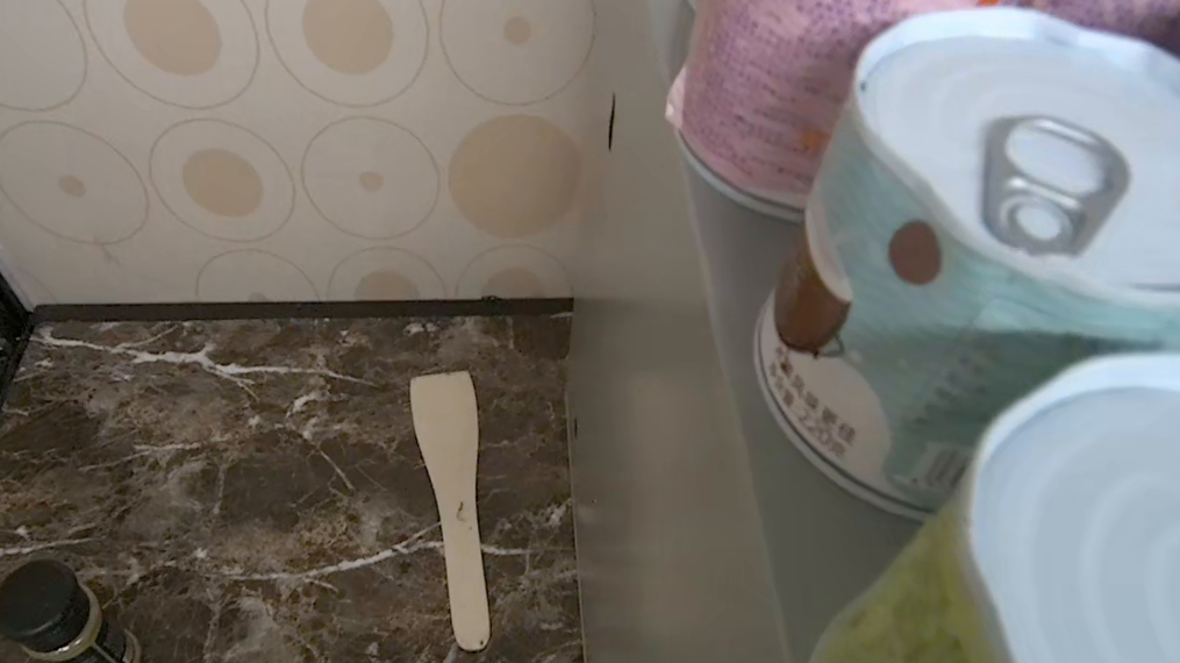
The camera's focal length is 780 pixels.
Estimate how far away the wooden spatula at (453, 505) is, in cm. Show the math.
Real size ≈ 20.7 cm
Edge pixels: (441, 375), (468, 650)
Apparent size = sqrt((468 - 441)^2 + (650 - 375)^2) = 276 px
Depth = focal length * real size / apparent size = 780 * 20.7 / 276 = 58.5 cm
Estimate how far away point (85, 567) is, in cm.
52.5
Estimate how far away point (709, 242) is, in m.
0.204
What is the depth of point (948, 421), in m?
0.141
